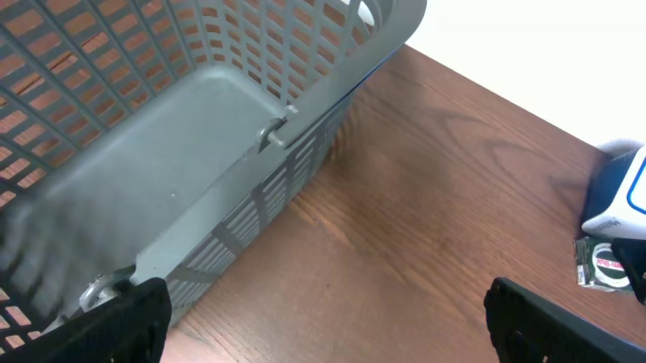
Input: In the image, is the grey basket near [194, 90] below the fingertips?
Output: No.
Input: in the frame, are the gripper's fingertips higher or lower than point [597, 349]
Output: Higher.
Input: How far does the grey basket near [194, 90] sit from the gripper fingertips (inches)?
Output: Roughly 17.3 inches.
